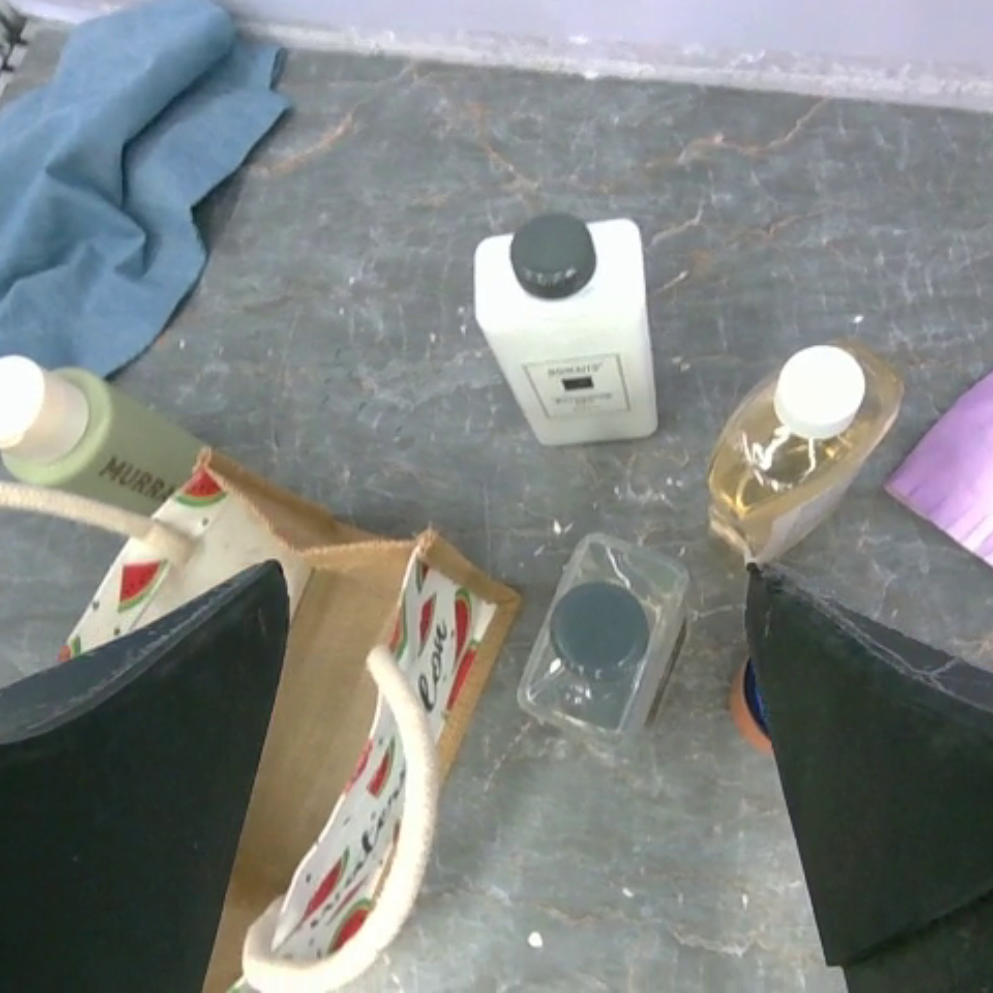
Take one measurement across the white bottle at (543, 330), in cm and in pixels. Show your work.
True span ≈ 7.0 cm
Opposite edges: (487, 335), (646, 321)
Apparent span = √((646 - 487)² + (335 - 321)²) = 160 px
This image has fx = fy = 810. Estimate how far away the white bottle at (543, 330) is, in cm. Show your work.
Distance from the camera = focal length × true span / apparent span = 810 × 7.0 / 160 = 35.4 cm
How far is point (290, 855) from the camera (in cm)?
45.1
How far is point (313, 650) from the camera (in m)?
0.492
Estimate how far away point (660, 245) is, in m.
0.529
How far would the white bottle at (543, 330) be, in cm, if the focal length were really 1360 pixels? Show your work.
Distance from the camera = focal length × true span / apparent span = 1360 × 7.0 / 160 = 59.5 cm
